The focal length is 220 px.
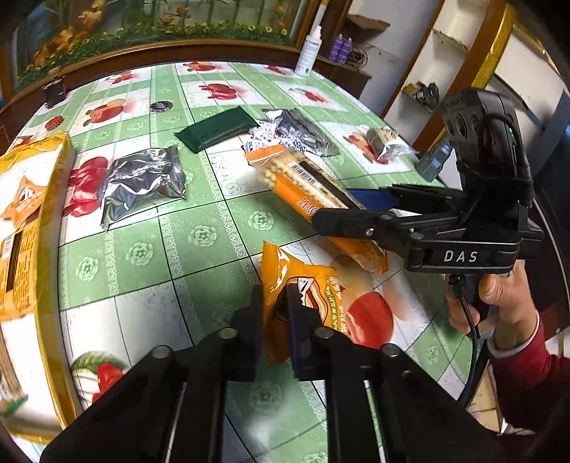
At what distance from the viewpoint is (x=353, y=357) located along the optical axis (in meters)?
0.063

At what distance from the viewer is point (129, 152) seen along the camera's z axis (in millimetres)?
193

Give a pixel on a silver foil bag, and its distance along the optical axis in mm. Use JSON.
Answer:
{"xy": [143, 178], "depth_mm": 150}

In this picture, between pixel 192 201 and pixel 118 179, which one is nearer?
pixel 118 179

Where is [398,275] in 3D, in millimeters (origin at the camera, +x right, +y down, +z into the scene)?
(124, 41, 190)

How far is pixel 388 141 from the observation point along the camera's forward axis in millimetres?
290

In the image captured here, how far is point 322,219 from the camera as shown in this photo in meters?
0.141

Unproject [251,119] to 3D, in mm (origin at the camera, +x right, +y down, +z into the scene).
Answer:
(-28, -141, 244)

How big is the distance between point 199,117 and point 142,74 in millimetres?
291

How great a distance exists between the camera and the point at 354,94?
134.2 cm

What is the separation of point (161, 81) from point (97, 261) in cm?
38.7

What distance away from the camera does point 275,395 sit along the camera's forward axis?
0.112m

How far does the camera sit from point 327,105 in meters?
0.396

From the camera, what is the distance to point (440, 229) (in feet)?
0.326

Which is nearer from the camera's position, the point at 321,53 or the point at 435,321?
the point at 435,321

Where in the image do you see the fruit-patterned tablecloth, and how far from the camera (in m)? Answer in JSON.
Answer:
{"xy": [200, 235], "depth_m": 0.163}

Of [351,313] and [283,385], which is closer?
[283,385]

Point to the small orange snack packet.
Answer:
[303, 299]

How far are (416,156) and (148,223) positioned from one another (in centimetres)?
49.2

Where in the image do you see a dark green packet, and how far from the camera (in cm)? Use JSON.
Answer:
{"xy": [217, 128], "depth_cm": 22.3}

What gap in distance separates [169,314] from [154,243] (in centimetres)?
5.6
